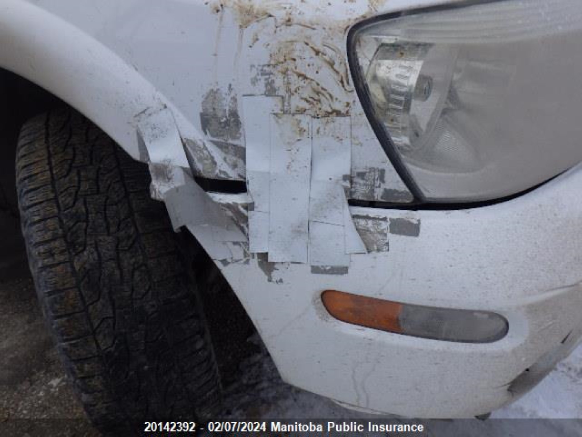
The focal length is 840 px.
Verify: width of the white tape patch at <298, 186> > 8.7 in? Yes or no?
No.

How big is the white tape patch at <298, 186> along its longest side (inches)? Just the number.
8.3

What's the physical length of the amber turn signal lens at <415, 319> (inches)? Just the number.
8.9

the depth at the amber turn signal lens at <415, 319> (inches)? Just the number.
40.2

